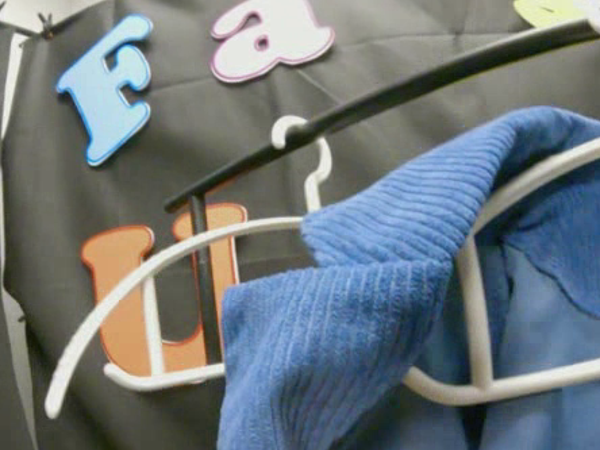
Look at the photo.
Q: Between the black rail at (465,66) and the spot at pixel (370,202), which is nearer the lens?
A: Of the spot at pixel (370,202) and the black rail at (465,66), nearest the camera position is the spot at pixel (370,202).
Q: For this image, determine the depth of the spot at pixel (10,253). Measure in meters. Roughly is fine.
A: The spot at pixel (10,253) is at a depth of 0.68 meters.
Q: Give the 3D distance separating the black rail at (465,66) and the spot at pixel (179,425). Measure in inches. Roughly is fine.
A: In the real scene, the black rail at (465,66) and the spot at pixel (179,425) are separated by 25 inches, point to point.
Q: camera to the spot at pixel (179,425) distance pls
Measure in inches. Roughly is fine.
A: The spot at pixel (179,425) appears at a camera distance of 22 inches.
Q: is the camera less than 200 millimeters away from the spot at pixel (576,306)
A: Yes.
